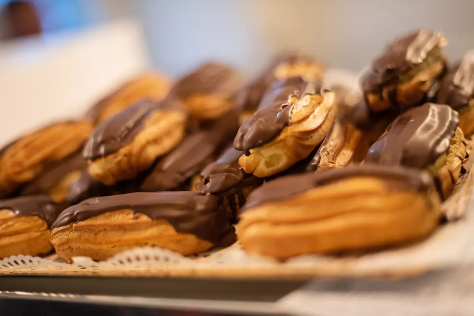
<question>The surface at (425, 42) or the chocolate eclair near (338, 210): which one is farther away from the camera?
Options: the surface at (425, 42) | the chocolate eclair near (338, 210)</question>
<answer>the surface at (425, 42)</answer>
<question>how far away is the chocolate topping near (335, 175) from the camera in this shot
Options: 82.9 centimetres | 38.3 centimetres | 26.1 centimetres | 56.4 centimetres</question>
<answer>38.3 centimetres</answer>
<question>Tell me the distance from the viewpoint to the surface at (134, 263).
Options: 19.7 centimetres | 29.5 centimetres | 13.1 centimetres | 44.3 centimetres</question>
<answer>44.3 centimetres</answer>
